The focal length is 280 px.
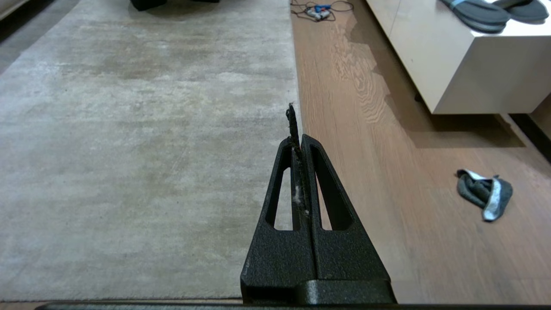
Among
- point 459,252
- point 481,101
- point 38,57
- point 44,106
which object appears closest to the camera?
point 459,252

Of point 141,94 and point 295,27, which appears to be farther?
point 295,27

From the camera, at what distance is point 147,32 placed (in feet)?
5.240

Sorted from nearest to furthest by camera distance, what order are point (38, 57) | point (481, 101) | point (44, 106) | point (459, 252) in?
point (459, 252) < point (481, 101) < point (44, 106) < point (38, 57)

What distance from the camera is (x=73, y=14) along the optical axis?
1745 mm

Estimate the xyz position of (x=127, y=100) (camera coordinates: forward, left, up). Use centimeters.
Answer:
(120.6, 64.6, 26.3)

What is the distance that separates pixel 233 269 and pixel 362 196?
462 mm

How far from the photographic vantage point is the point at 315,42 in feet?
5.144

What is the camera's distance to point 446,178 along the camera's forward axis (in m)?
0.965

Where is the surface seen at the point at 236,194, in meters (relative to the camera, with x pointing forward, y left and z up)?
(0.908, 0.131, -0.107)

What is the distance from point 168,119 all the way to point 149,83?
290mm

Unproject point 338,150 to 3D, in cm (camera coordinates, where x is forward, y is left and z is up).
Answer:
(104.2, -23.0, 4.0)

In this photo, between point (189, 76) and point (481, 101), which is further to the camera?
point (189, 76)

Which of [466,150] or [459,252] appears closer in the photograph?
[459,252]

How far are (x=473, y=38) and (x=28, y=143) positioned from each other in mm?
1546

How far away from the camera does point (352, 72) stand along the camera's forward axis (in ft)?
4.535

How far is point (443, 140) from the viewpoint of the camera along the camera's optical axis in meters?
1.084

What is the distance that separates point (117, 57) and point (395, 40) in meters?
1.387

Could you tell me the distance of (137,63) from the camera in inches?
54.88

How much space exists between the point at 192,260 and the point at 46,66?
1318 millimetres

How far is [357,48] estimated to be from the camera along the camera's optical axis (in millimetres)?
1526

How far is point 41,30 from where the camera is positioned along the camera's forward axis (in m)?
1.600

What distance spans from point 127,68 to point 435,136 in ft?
4.702
